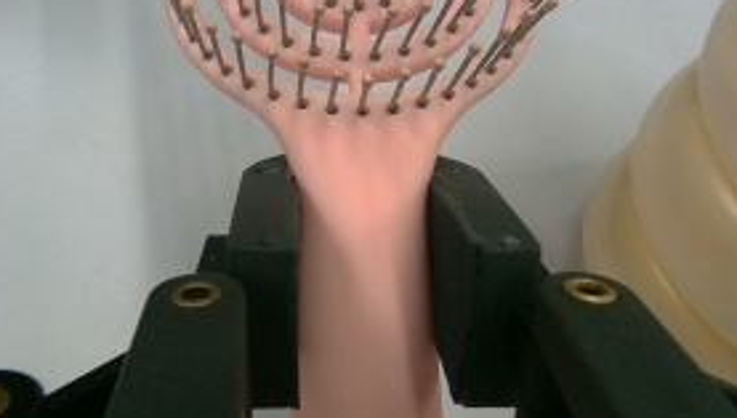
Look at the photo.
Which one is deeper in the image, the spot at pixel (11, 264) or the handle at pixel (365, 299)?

It's the spot at pixel (11, 264).

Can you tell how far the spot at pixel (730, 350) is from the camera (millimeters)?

Approximately 142 mm.

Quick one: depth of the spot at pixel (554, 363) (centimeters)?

The spot at pixel (554, 363) sits about 7.0 cm away.

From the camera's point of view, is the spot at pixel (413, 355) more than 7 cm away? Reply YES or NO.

YES

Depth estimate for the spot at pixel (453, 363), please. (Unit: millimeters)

84 mm.

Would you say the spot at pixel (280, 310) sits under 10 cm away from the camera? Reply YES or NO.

YES

